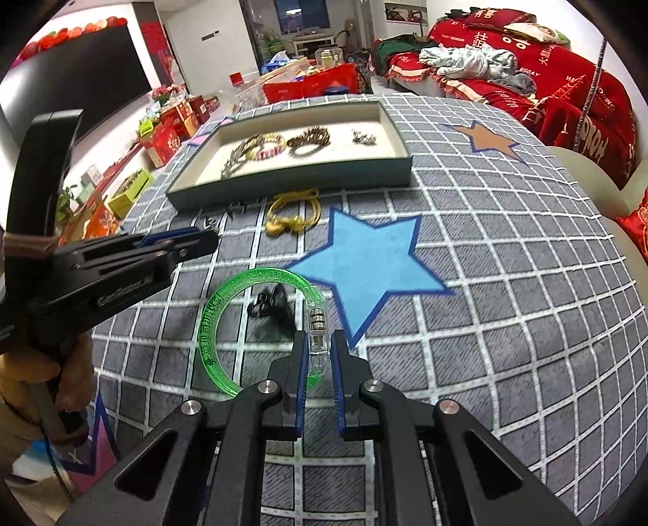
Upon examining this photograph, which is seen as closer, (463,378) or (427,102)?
(463,378)

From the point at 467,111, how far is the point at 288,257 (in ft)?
1.66

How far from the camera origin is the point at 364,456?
11.8 cm

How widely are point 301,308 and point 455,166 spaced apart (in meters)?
0.26

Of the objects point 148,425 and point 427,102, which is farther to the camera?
point 427,102

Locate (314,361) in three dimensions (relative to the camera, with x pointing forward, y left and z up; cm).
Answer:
(12.2, 0.2, -4.3)

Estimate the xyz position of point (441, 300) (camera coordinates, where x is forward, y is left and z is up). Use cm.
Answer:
(16.6, -9.1, -1.8)

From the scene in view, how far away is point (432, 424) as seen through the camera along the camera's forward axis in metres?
0.06

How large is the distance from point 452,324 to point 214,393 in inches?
6.88

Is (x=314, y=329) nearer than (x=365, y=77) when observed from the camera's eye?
Yes

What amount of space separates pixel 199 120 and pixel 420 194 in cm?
303.8

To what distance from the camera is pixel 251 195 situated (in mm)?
261

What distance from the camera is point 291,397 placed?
7.2cm

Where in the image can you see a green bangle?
[211, 336]

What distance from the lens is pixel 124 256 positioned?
109 millimetres

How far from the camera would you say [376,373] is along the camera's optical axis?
14.6cm

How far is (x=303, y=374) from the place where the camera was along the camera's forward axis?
8.5cm

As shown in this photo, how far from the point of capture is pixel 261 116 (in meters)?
0.36
